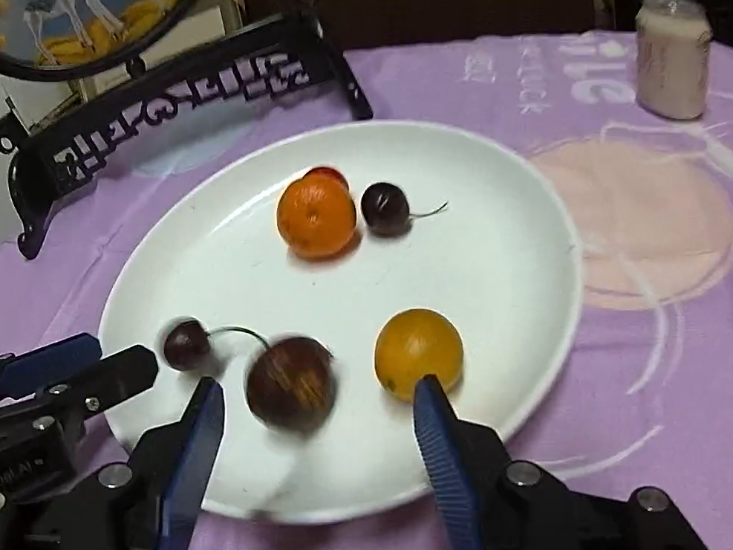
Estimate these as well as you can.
Q1. If you slide a card upward over the picture from the bottom, which of the small orange seen at <318, 213> or the dark brown fruit seen at <289, 381> disappears sooner?
A1. the dark brown fruit

Q2. Reading the image line by line, starting at the top like a page of text, which of the dark brown fruit seen at <289, 381> or the small orange seen at <318, 213> comes earlier?
A2. the small orange

